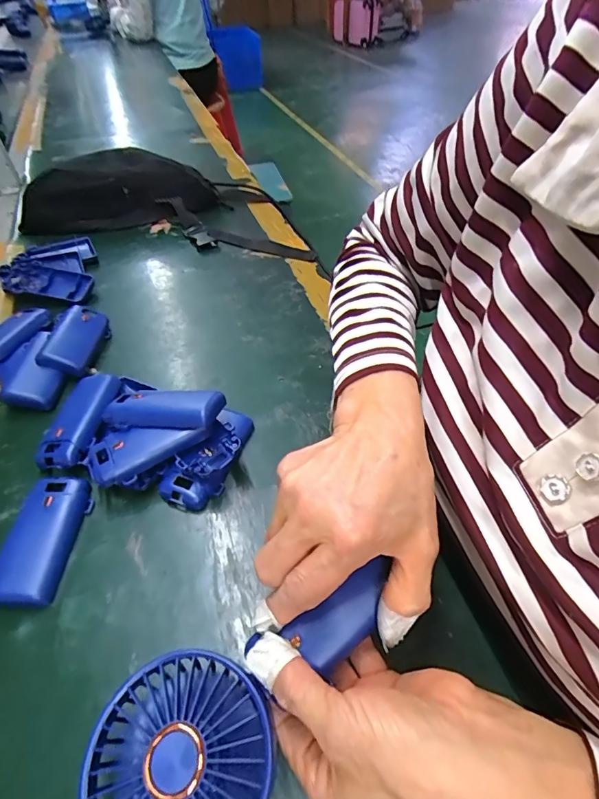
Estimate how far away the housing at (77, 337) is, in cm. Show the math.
Edges: (93, 310), (60, 371)
Physical size: about 7.1 cm
Size in the image = sqrt((93 - 60)^2 + (371 - 310)^2) = 69 px
Focal length: about 420 px
Distance = focal length * physical size / size in the image = 420 * 7.1 / 69 = 43.2 cm
